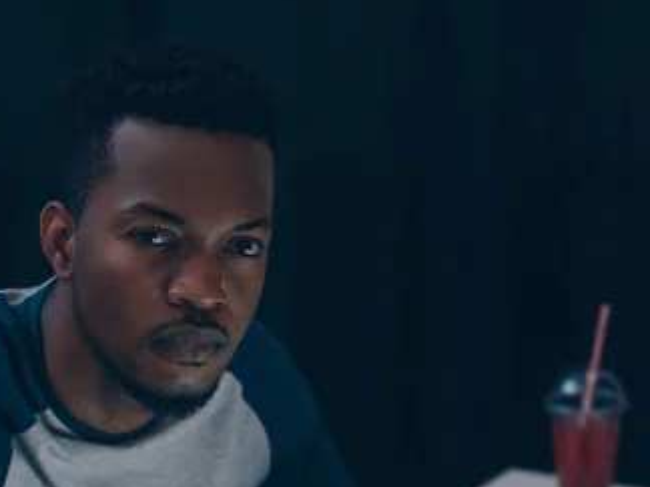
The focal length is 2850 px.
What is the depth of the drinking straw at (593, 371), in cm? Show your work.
Opposite edges: (607, 303), (581, 424)
True size: about 11.9 cm
Size in pixels = sqrt((607 - 581)^2 + (424 - 303)^2) = 124 px
Distance from the camera = focal length * true size / size in pixels = 2850 * 11.9 / 124 = 273.5 cm
